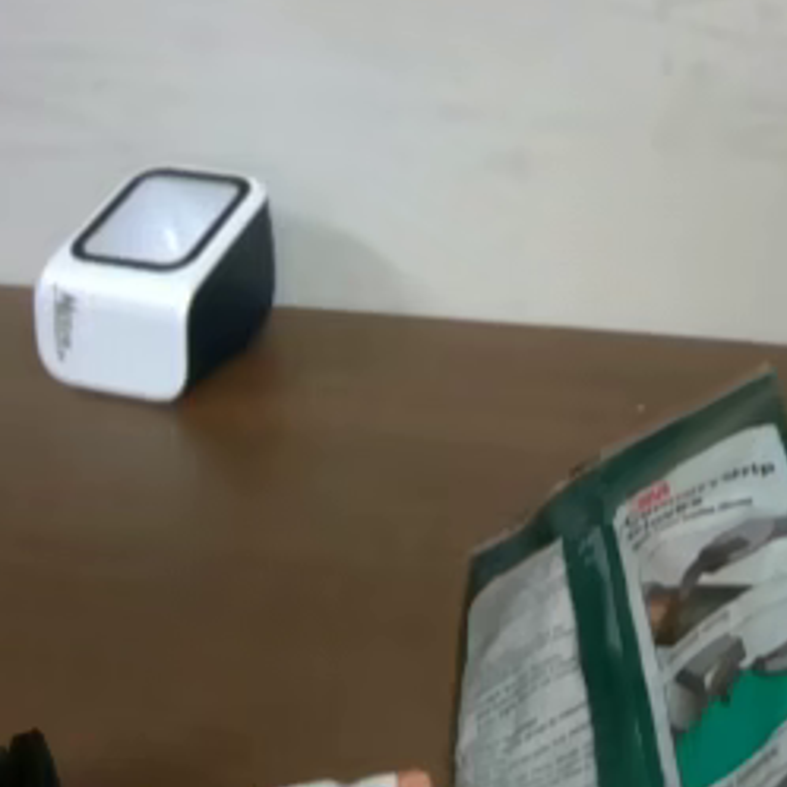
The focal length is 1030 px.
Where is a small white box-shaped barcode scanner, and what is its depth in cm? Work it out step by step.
Position in the image: (159, 282)
Opposite edges: (39, 286), (273, 286)
Apparent size = 273 - 39 = 234 px
Physical size ≈ 12.2 cm
Distance = focal length × physical size / apparent size = 1030 × 12.2 / 234 = 53.7 cm
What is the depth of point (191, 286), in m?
0.508
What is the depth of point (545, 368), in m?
0.585
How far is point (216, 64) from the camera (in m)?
0.581
